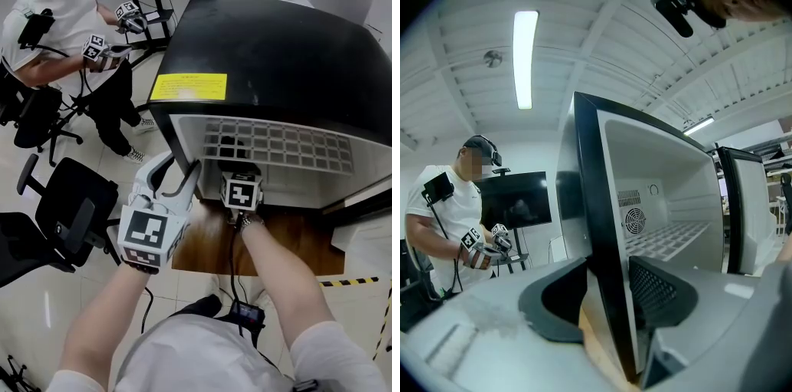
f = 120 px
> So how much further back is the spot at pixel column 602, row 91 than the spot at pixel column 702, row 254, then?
1.25 m
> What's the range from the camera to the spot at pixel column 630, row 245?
0.26 m
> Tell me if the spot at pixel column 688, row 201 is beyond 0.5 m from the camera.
nope
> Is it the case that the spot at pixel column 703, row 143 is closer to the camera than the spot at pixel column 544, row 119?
nope
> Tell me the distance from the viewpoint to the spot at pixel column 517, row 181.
1.47 m
